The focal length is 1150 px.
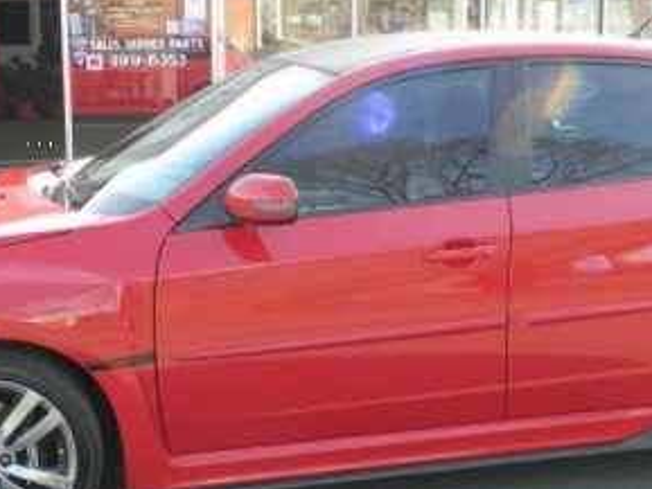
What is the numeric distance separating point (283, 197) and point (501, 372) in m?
0.99

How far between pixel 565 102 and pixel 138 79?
28.5 feet

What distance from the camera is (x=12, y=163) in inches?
493

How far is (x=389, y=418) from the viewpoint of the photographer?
384cm

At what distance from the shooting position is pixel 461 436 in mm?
3920

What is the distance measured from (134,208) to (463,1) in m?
9.58

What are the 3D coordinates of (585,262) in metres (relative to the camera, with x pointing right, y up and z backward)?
(0.88, -0.06, -3.94)

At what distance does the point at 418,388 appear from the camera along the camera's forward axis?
3.83 m

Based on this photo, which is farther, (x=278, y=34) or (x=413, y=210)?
(x=278, y=34)

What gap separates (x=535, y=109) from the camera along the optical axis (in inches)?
159

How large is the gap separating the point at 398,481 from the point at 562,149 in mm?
1355

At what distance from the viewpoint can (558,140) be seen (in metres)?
4.04

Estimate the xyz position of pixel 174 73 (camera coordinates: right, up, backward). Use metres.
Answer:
(-1.63, 1.84, -12.29)

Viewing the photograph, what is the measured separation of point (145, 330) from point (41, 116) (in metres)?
12.4

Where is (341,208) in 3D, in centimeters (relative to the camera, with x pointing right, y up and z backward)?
(5, 12, -377)

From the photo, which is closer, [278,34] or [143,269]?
[143,269]

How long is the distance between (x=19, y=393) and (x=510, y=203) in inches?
67.8

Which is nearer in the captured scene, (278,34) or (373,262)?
(373,262)

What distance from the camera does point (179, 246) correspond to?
141 inches

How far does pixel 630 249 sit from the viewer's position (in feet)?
13.1

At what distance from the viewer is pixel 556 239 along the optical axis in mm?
3903
